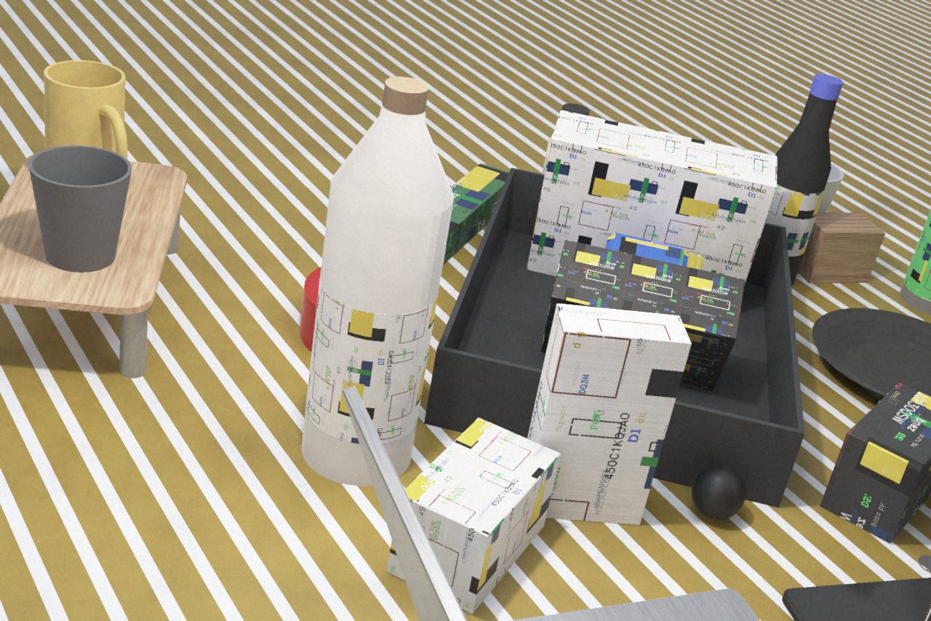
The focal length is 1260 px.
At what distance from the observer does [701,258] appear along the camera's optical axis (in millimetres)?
1221

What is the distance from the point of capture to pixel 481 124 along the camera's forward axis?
167.0cm

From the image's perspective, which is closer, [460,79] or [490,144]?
[490,144]

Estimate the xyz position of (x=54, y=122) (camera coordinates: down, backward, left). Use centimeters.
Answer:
(-16.6, -111.0, 36.1)

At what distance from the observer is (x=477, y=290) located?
1.232m

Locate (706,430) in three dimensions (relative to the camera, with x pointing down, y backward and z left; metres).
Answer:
(0.096, -1.011, -0.193)

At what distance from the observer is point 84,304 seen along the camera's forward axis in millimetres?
993

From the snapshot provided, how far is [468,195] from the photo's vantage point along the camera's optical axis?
1.377 m

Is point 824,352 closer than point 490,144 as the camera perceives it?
Yes

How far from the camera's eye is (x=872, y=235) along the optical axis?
1.396 meters

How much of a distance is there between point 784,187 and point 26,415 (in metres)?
0.791

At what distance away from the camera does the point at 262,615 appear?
0.840 metres

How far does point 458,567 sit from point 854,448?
0.353m

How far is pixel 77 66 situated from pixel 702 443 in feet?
2.126

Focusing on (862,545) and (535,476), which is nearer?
(535,476)

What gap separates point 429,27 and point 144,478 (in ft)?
3.977

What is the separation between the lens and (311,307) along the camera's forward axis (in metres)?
1.111
